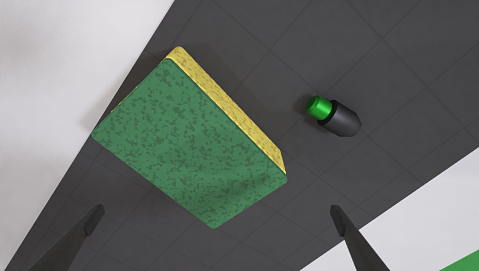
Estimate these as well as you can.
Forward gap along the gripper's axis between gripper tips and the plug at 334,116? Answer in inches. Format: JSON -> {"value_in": 2.3}
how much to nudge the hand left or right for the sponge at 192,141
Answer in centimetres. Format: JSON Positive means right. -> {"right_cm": -1.7}
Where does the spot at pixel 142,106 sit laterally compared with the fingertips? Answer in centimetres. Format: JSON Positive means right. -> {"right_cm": -4.3}
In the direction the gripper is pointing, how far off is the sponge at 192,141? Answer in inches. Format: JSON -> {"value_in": 1.7}
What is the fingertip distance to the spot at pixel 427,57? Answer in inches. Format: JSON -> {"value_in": 6.4}
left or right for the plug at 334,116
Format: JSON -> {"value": "right"}
